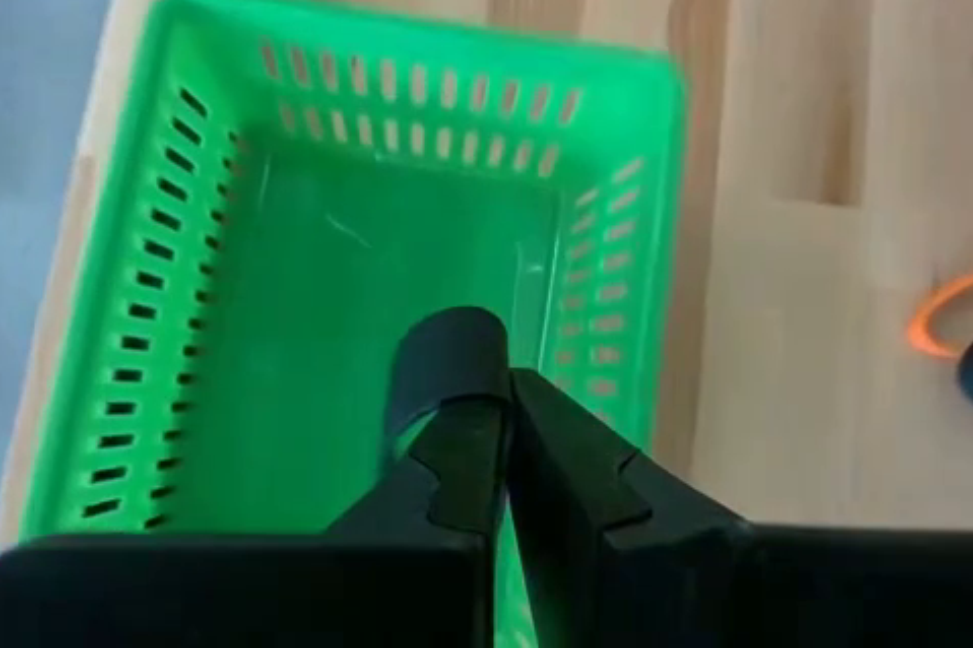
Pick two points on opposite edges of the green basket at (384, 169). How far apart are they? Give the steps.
Physical span ≈ 11.0 cm
Edges: (86, 253), (657, 350)
Apparent span = sqrt((657 - 86)^2 + (350 - 253)^2) = 579 px
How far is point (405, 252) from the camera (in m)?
0.18
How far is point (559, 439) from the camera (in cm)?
7.8
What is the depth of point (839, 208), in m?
0.18
